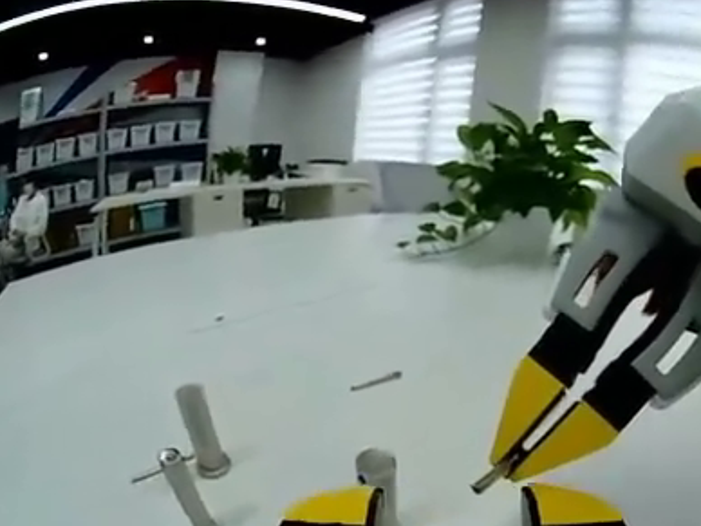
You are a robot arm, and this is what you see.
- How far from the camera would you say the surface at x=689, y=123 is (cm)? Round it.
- Estimated at 7 centimeters.
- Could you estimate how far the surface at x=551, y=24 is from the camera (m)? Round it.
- Somewhere near 2.24 meters.
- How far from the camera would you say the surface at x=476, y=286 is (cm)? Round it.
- Close to 61 centimeters.
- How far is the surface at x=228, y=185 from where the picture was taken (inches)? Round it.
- The camera is 118 inches from the surface at x=228, y=185.
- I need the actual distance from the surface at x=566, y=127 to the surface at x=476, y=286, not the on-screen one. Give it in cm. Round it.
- approx 44 centimeters
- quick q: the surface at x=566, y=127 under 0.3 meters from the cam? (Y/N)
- N
